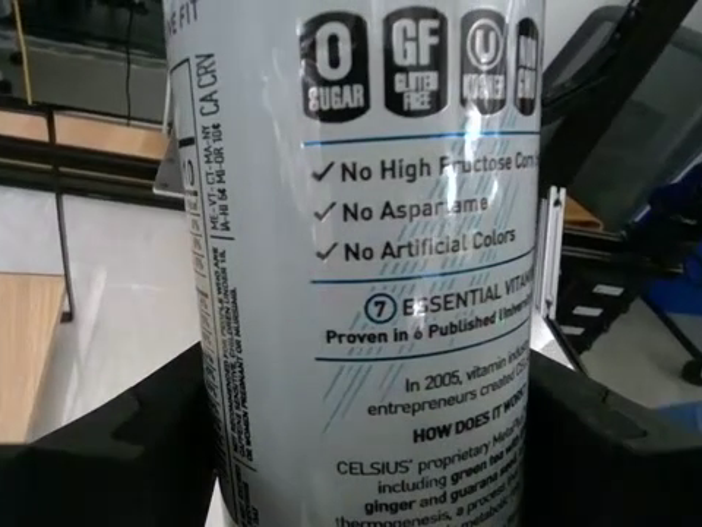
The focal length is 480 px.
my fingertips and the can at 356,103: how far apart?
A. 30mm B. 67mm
B.
